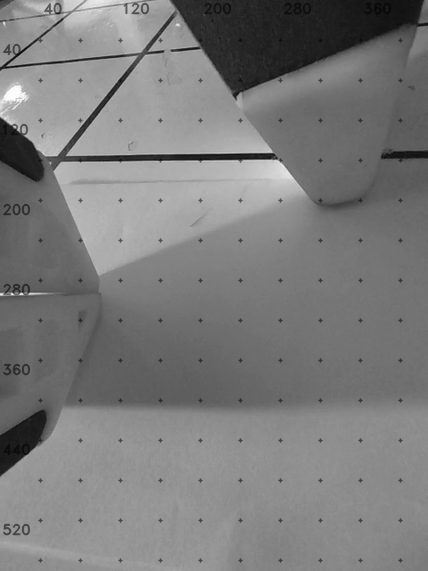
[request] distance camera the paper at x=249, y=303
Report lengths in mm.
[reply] 85 mm
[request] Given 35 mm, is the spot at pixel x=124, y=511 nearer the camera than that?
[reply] no
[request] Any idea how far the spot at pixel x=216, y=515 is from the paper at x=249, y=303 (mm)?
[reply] 44 mm
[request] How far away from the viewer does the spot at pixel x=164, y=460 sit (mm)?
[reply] 66 mm
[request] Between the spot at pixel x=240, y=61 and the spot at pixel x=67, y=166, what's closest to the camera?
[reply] the spot at pixel x=240, y=61
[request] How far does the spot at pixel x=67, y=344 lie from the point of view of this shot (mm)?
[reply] 72 mm
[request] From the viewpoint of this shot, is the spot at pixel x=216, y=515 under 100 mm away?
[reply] yes
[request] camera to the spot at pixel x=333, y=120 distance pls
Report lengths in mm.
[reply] 74 mm
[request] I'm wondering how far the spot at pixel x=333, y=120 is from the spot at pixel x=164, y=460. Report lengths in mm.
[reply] 77 mm
